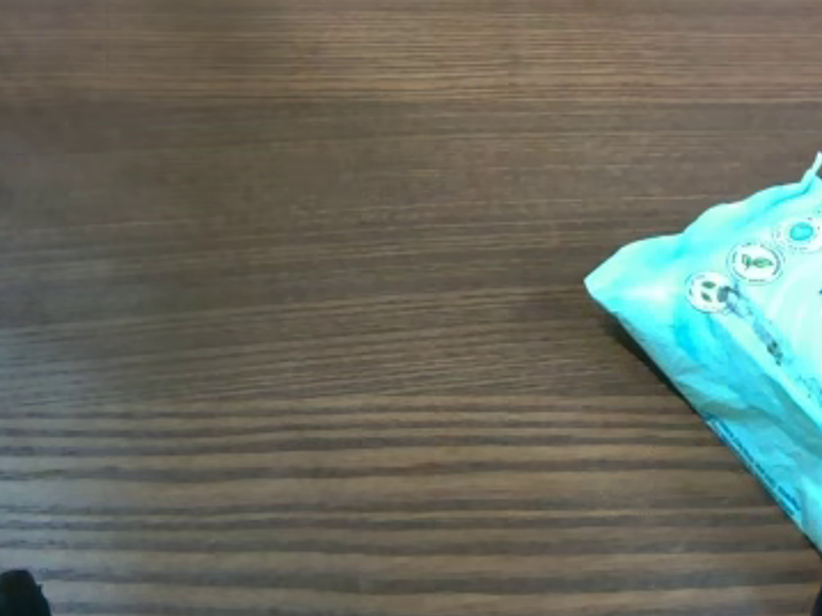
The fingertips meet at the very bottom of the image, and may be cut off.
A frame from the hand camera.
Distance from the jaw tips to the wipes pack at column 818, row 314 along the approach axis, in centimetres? 10.4
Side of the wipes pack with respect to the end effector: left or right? right
